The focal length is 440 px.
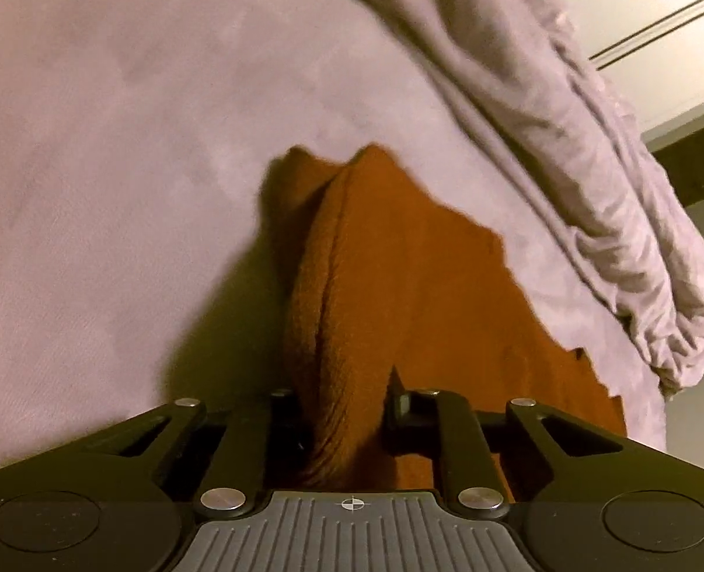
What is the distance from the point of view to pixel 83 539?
4.6 centimetres

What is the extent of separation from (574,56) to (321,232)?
72.1 cm

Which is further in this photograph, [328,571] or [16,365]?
[16,365]

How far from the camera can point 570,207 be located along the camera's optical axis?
483mm

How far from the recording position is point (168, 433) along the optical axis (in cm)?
8.0

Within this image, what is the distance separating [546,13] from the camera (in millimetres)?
582

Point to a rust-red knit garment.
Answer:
[438, 302]

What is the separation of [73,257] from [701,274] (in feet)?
3.10

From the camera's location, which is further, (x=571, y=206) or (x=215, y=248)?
(x=571, y=206)

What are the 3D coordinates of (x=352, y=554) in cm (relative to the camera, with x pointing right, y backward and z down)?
(0.0, -5.2, 3.7)

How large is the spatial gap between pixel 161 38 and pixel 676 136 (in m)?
4.39

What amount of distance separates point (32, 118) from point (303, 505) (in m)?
0.16

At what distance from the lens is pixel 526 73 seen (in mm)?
399

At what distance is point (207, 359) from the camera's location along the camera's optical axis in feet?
0.50

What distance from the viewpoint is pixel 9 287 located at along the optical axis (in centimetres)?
10.6

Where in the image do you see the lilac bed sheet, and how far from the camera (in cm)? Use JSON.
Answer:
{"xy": [57, 114], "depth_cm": 13.2}

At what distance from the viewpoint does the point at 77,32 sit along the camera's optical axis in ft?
0.48

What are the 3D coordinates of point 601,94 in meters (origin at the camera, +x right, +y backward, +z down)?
(0.424, -0.595, -0.320)

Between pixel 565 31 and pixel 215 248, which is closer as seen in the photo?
pixel 215 248
